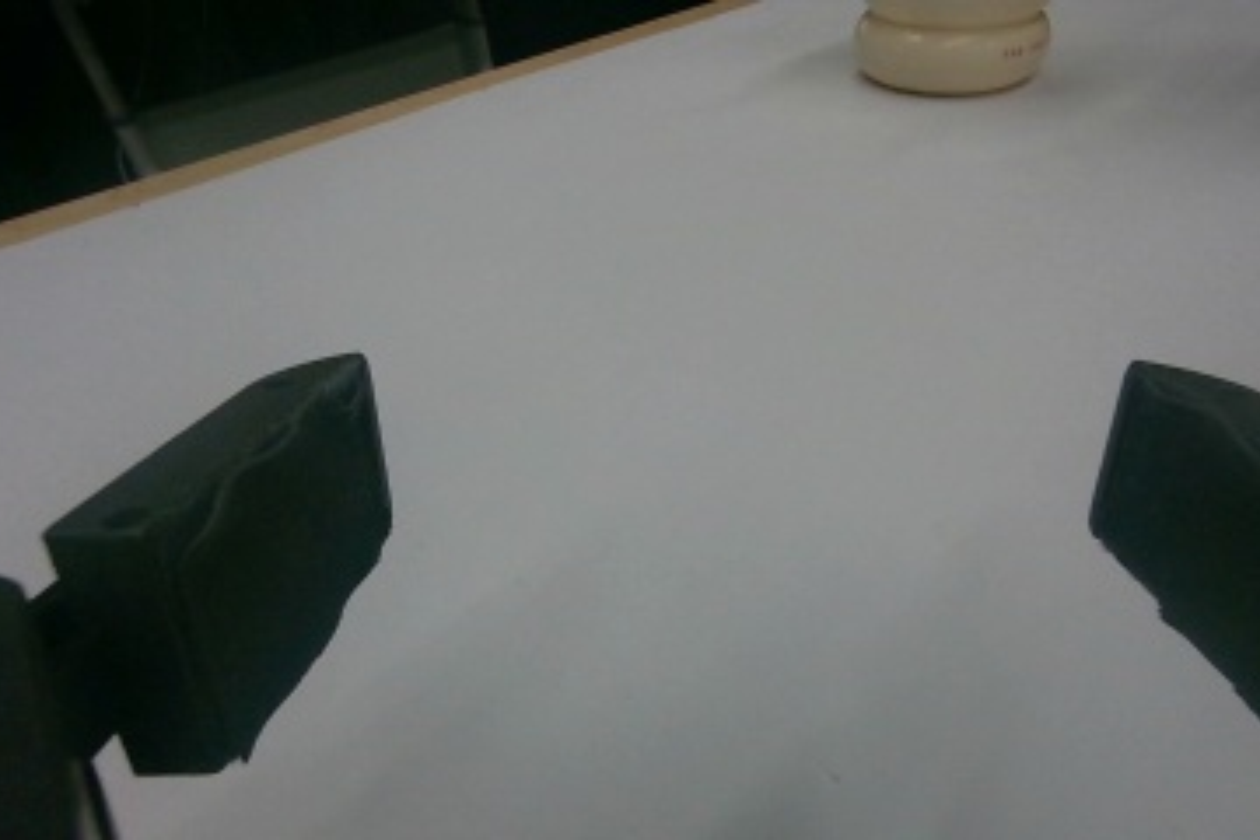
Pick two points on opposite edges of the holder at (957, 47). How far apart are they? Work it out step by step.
Real size ≈ 10.0 cm
Edges: (855, 49), (1048, 49)
Apparent size = 1048 − 855 = 193 px
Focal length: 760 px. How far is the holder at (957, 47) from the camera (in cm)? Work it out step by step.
Distance = focal length × real size ÷ apparent size = 760 × 10.0 ÷ 193 = 39.4 cm
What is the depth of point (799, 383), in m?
0.226
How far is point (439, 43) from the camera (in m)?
1.761
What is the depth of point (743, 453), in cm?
20.3
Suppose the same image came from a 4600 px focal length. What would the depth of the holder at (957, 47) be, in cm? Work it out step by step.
Distance = focal length × real size ÷ apparent size = 4600 × 10.0 ÷ 193 = 238.3 cm
